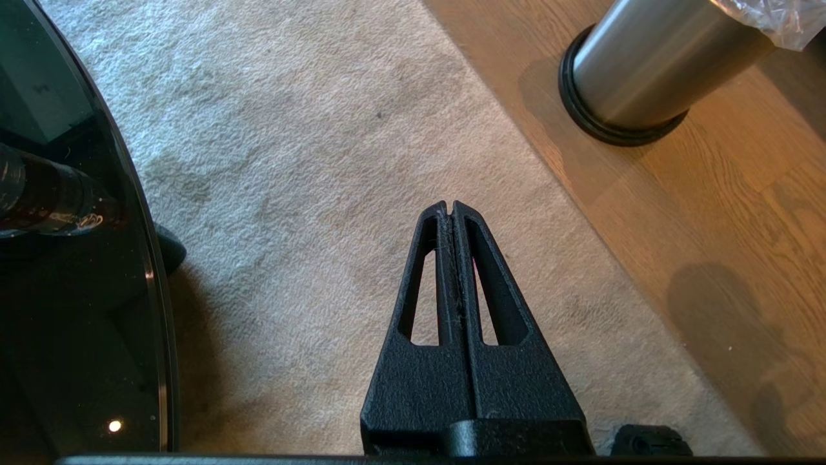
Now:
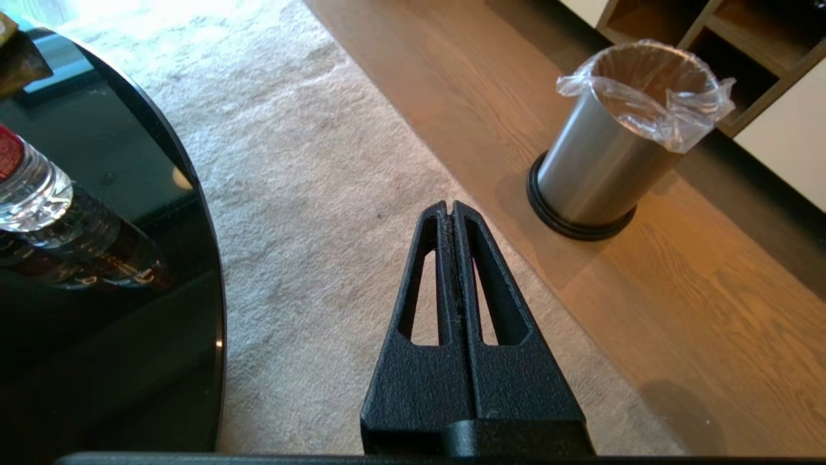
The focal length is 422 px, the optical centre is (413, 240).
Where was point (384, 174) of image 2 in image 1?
[384, 60]
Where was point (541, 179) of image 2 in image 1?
[578, 68]
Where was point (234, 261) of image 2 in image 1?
[213, 173]
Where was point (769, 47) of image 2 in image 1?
out of view
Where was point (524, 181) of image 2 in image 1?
[557, 68]
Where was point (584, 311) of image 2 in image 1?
[613, 230]
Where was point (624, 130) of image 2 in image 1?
[711, 9]
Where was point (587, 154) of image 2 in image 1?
[647, 40]
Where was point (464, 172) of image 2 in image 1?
[482, 57]
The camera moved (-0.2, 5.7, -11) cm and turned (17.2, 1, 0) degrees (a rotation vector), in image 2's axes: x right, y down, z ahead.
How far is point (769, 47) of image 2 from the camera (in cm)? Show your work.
Same point in image 1: out of view, so can't triangulate
Depth by eye ≈ 71.4 cm
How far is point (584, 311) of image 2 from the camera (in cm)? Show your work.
Same point in image 1: (613, 230)
Lens distortion: small
Without the rotation = (613, 230) rotated by (-17.2, -1, 0) degrees = (612, 359)
Disparity in y = 359 - 311 = 48 px
Pixels from centre = 359 - 240 = 119 px
Depth = (focal length · move down - pixels from centre · move ahead) / disparity = (422 · 5.7 - 119 · (-11)) / 48 = (2405.4 - (-1309)) / 48 = 3714.4 / 48 = 77.4 cm
